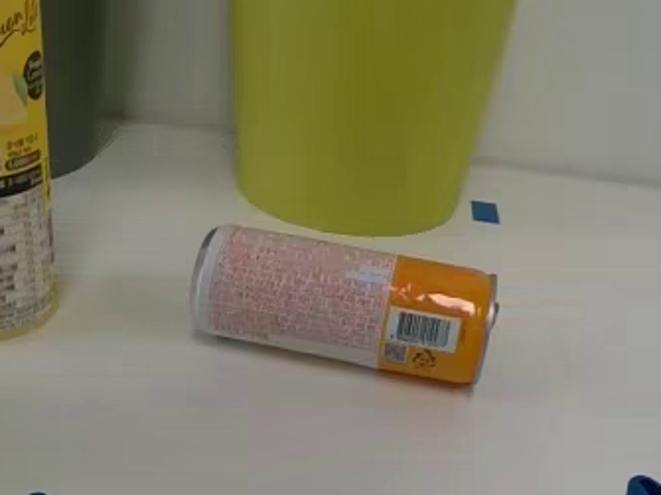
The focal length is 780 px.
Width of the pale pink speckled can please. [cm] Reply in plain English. About 5.3 cm across.
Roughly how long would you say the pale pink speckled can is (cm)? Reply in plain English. I'd guess 13.2 cm.
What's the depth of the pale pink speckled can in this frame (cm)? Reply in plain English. 33.6 cm from the camera.
